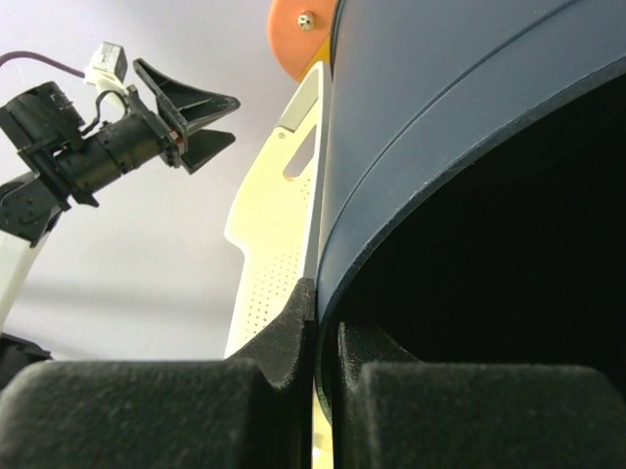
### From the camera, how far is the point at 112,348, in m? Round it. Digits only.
0.92

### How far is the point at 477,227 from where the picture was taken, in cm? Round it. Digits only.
21

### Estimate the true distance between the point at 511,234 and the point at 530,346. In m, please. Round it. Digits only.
0.05

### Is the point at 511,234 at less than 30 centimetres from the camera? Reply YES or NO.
YES.

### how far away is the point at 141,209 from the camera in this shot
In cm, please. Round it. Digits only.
80

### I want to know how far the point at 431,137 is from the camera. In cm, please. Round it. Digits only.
8

